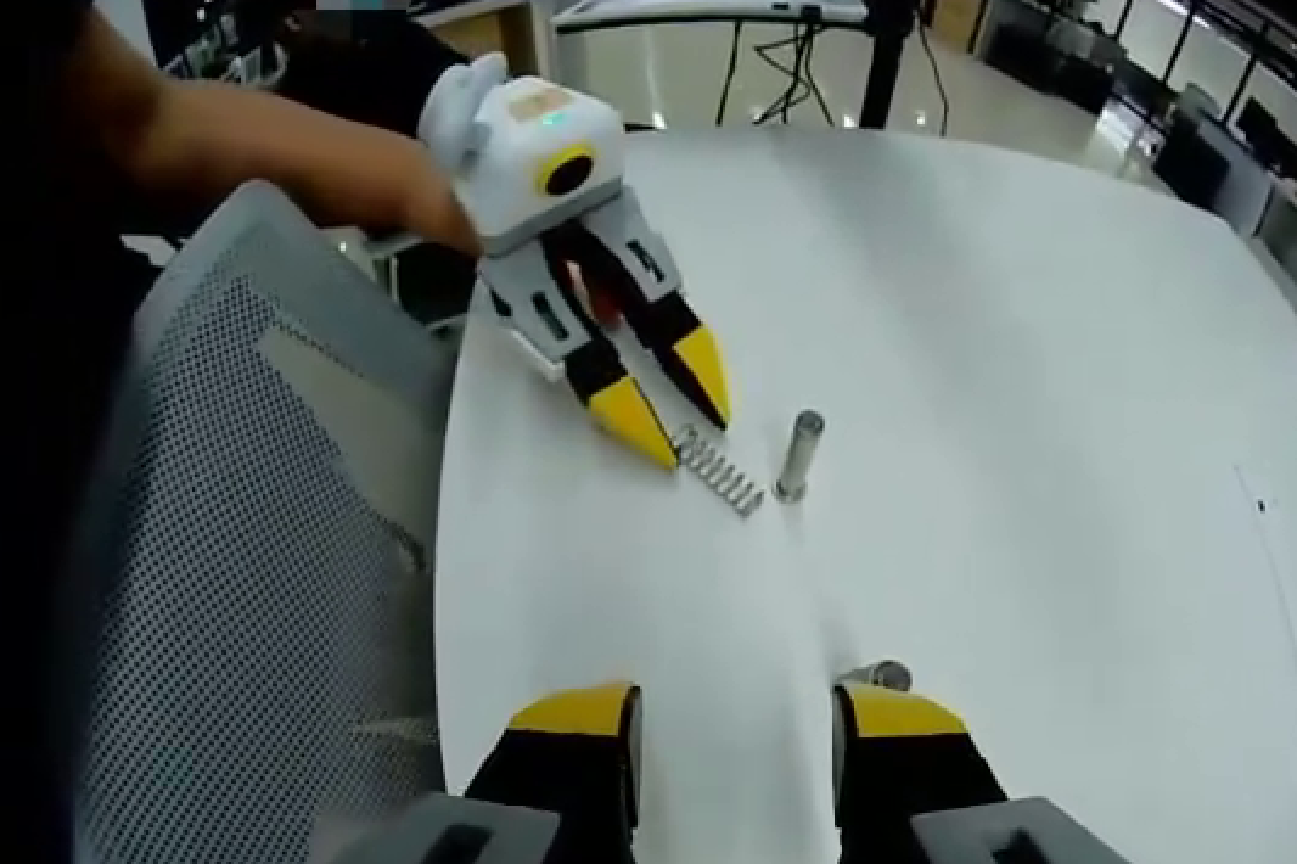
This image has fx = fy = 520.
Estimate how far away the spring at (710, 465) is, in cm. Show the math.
Physical size ≈ 5.1 cm
Edge pixels: (679, 438), (756, 506)
Apparent size = √((756 − 679)² + (506 − 438)²) = 103 px
Distance = focal length × physical size ÷ apparent size = 520 × 5.1 ÷ 103 = 25.7 cm
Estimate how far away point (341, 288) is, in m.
0.216
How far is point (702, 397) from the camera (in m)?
0.245
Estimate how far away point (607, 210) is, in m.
0.221
